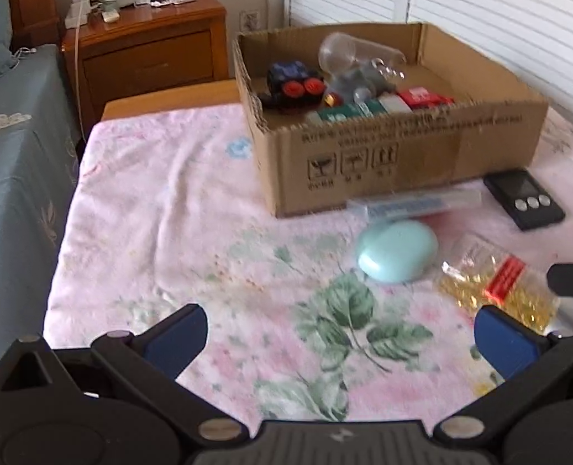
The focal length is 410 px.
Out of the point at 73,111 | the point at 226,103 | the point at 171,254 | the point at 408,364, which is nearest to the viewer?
the point at 408,364

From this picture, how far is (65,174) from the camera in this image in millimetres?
833

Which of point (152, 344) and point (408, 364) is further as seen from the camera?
point (408, 364)

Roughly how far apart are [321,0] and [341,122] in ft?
3.72

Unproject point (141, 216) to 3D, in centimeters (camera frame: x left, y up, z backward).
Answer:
(11.9, 1.2, -32.3)

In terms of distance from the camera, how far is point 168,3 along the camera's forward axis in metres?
1.09

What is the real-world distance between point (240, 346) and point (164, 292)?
0.07 metres

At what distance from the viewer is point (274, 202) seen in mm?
300

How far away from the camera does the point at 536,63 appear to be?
544 mm

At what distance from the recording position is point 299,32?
45.0 centimetres

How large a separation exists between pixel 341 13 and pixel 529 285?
1.13 meters

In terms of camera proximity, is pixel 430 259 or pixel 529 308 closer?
pixel 529 308

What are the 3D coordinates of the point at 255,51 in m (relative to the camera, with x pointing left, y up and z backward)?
(0.041, 0.211, -0.451)

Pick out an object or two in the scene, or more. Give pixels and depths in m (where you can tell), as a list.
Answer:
- wooden nightstand (147, 45): 1.013 m
- mint oval case (397, 252): 0.258 m
- cardboard box (401, 149): 0.292 m
- clear flat case (418, 205)
- black timer (523, 199): 0.306 m
- clear cup (346, 53)

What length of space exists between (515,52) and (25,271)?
2.740ft

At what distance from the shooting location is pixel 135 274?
27.9 cm

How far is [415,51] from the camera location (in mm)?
493

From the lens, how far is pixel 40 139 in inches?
27.14
